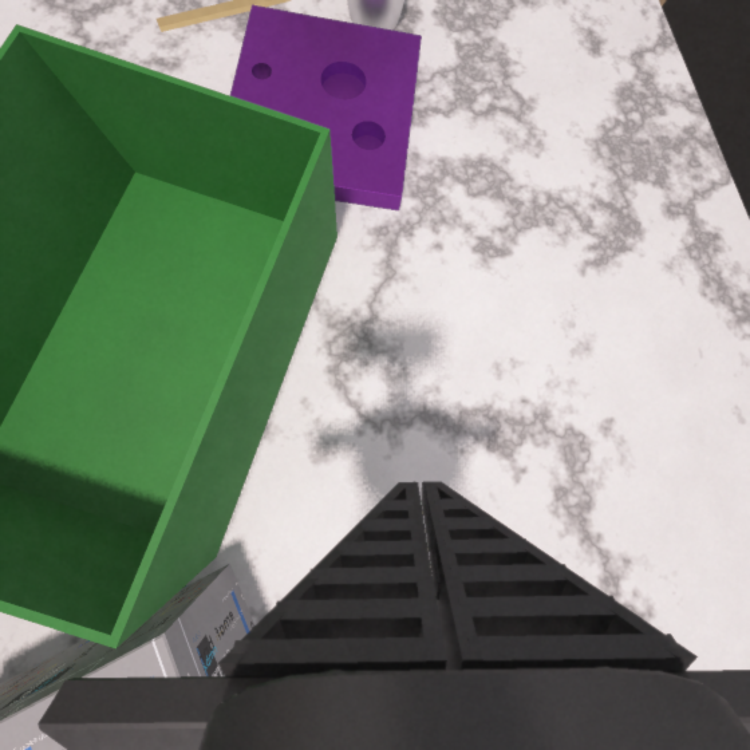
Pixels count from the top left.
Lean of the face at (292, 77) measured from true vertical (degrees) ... 90
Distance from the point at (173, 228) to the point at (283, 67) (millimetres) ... 162
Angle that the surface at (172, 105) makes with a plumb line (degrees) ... 0
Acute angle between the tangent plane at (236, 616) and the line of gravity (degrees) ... 0
